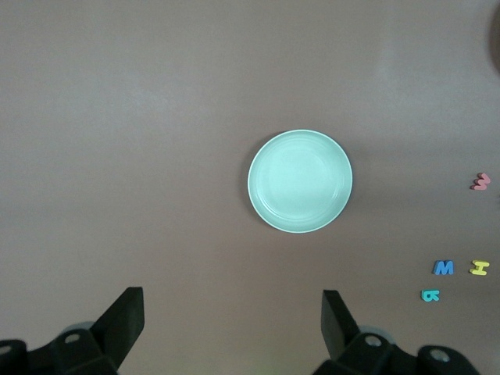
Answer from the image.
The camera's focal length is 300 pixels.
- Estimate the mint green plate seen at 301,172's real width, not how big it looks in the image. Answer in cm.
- I'd put it at 19.8 centimetres.
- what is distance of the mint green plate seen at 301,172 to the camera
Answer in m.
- Estimated at 0.591 metres.
